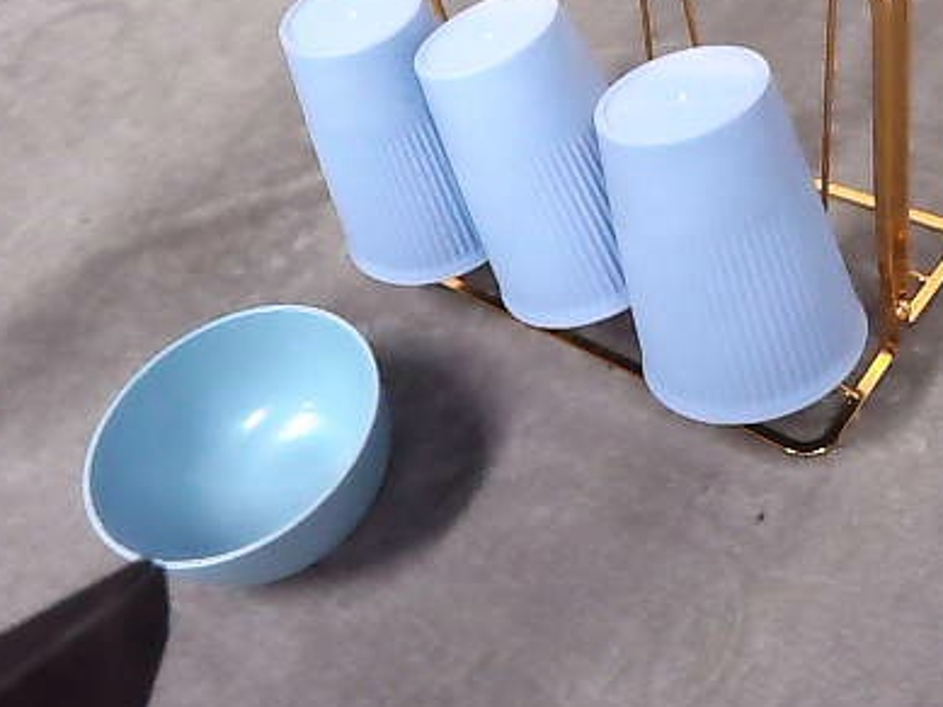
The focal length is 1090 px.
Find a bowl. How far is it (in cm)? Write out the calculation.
Position in the image: (241, 451)
Edge pixels: (90, 445), (386, 445)
Apparent size = 386 - 90 = 296 px
Actual size ≈ 12.1 cm
Depth = focal length * actual size / apparent size = 1090 * 12.1 / 296 = 44.6 cm
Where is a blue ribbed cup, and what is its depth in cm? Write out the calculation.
Position in the image: (752, 320)
Edge pixels: (647, 63), (782, 416)
Apparent size = sqrt((782 - 647)^2 + (416 - 63)^2) = 378 px
Actual size ≈ 12.4 cm
Depth = focal length * actual size / apparent size = 1090 * 12.4 / 378 = 35.8 cm
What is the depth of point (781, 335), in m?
0.350
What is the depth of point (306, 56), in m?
0.398
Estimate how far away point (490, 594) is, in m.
0.406
